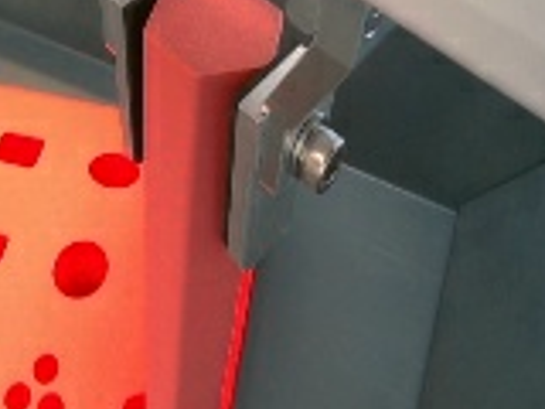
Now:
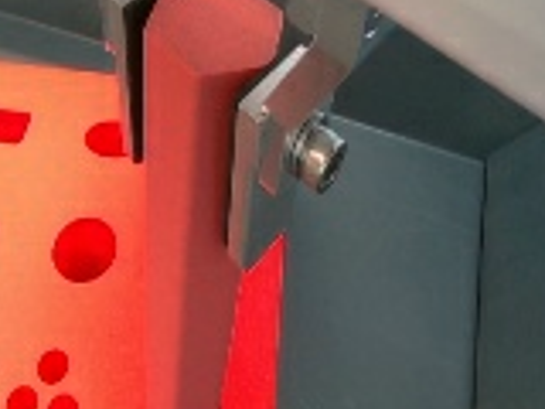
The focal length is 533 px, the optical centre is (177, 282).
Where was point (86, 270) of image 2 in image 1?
[81, 288]
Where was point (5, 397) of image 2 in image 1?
[5, 390]
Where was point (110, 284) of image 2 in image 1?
[100, 302]
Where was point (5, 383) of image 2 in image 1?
[6, 379]
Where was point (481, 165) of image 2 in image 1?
[454, 214]
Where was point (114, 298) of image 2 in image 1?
[101, 314]
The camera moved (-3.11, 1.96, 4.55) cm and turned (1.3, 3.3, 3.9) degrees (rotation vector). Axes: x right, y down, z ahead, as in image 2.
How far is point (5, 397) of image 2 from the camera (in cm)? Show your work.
In image 1: (5, 390)
Lens distortion: small, but non-square pixels can throw off triangulation
Depth ≈ 25.4 cm
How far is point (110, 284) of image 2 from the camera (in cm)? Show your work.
In image 1: (100, 302)
Lens distortion: small
With the camera's turn undone = (100, 302) rotated by (-1.3, -3.3, -3.9) degrees = (70, 321)
Shift in x = 70 − 110 = -40 px
Pixels from centre = 70 − 177 = -107 px
Depth = (focal length × move right − pixels from centre × move ahead) ÷ shift = (533 × (-3.11) − (-107) × 4.55) ÷ (-40) = (-1657.63 − (-486.85)) ÷ (-40) = -1170.78 ÷ (-40) = 29.3 cm
